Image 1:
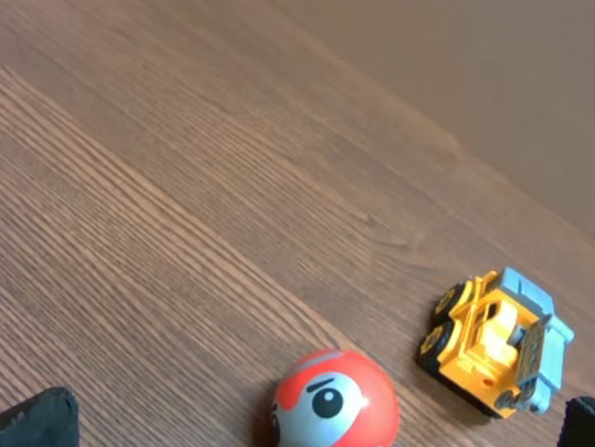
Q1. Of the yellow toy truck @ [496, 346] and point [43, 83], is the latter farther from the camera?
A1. Yes

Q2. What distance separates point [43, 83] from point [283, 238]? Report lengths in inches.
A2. 7.7 inches

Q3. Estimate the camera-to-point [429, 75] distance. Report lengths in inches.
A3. 22.5 inches

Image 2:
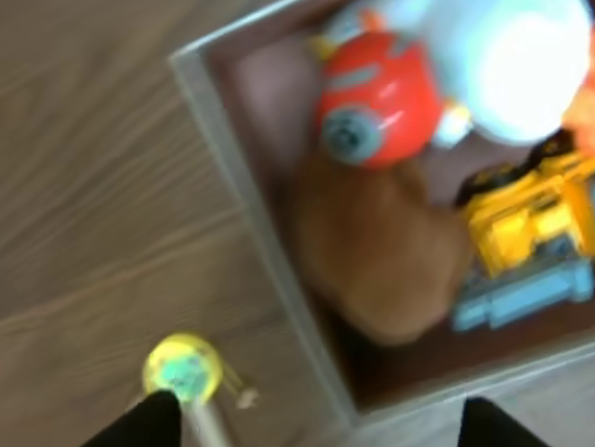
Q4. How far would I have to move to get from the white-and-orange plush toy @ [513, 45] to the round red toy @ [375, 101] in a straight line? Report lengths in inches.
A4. 2.4 inches

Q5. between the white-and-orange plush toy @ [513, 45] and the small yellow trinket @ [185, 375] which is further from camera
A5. The small yellow trinket

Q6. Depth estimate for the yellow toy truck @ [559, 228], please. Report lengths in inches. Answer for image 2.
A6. 9.0 inches

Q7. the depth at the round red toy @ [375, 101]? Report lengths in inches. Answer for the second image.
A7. 7.9 inches

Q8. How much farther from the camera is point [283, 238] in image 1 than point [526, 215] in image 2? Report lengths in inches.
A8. 4.4 inches

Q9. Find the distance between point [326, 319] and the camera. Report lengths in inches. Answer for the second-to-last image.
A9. 12.2 inches

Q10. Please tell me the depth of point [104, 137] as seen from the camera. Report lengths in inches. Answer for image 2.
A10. 12.3 inches

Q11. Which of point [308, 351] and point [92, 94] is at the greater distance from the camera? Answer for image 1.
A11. Point [92, 94]

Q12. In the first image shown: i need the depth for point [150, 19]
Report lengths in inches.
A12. 18.8 inches

